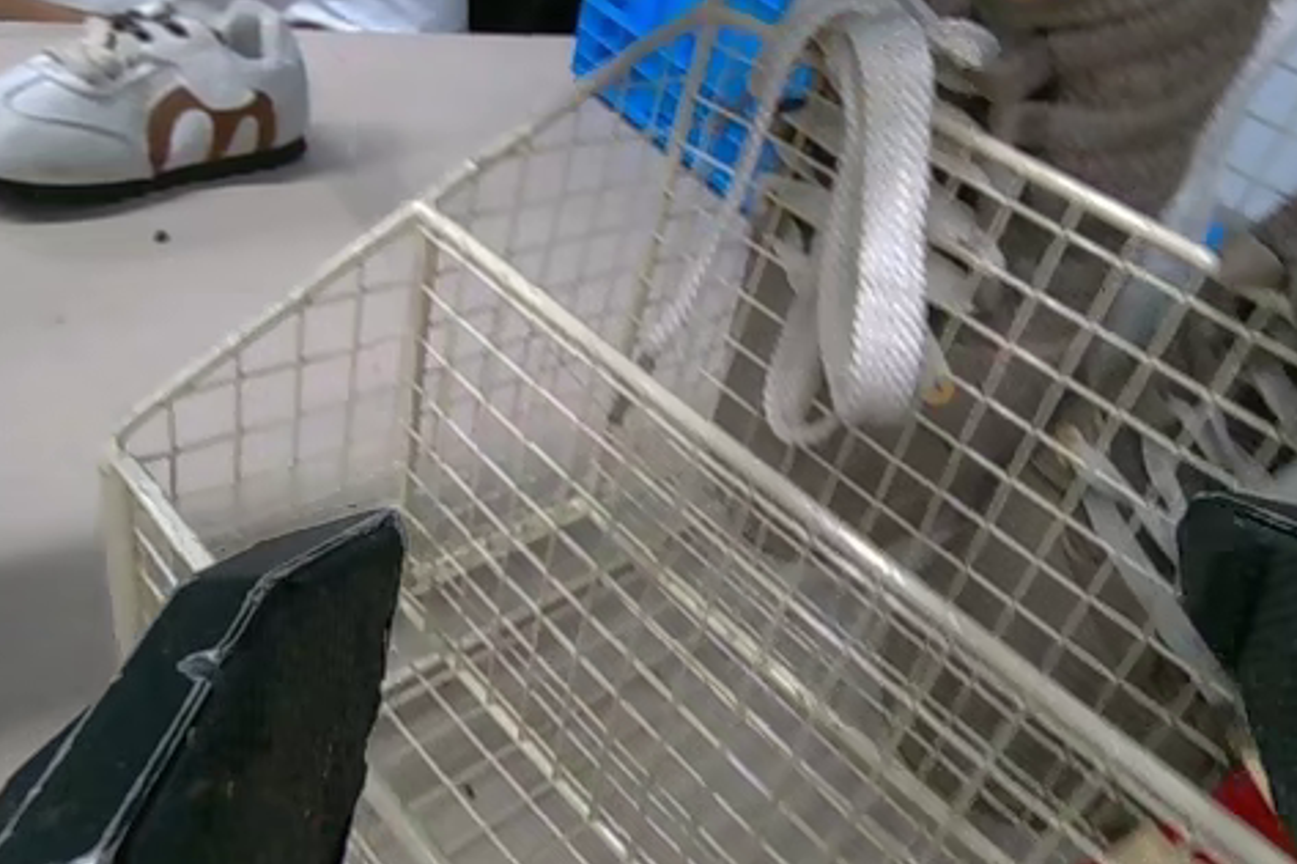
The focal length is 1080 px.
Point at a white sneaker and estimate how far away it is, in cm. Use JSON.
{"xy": [154, 102], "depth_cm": 44.8}
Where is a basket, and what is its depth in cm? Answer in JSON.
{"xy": [662, 846], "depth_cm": 26.9}
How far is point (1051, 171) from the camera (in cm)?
20.0
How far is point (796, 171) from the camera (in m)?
0.252
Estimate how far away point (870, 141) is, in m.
0.184
